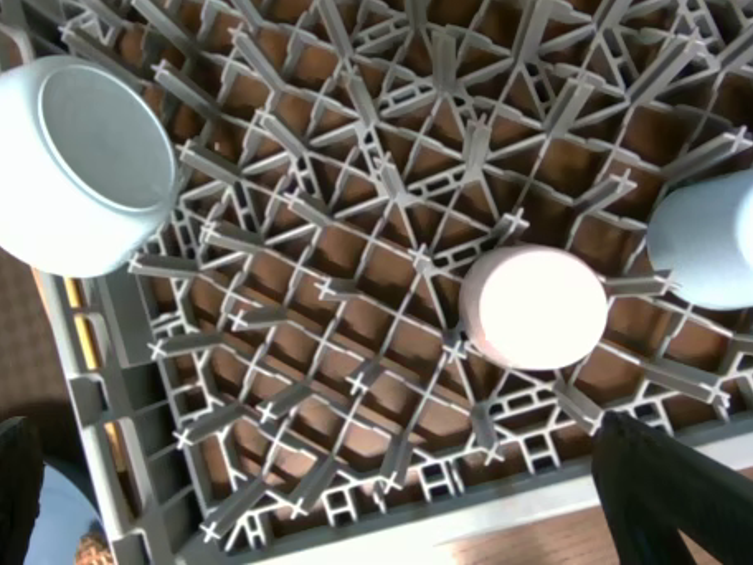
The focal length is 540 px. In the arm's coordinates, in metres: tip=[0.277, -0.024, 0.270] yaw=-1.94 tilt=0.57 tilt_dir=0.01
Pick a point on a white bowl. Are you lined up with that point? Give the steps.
White bowl: at (56, 149)
Where the gripper would land: (417, 354)
Gap right in the image ≈ -0.150 m
Gap up in the image ≈ 0.100 m
Image right, in the arm's axes = (cos(yaw), sin(yaw)) = (cos(-1.94), sin(-1.94)) = (-0.361, -0.933)
Image up, in the arm's axes = (-sin(yaw), cos(yaw)) = (0.933, -0.361)
Move = gap right * image right + gap up * image up = -0.150 * (-0.361, -0.933) + 0.100 * (0.933, -0.361) = (0.147, 0.104) m
New position = tip + move = (0.277, -0.024) + (0.147, 0.104) = (0.424, 0.080) m
Distance to move = sqrt(0.147^2 + 0.104^2) = 0.180 m
Lined up (within 0.02 m)? 0.180 >= 0.02, so no
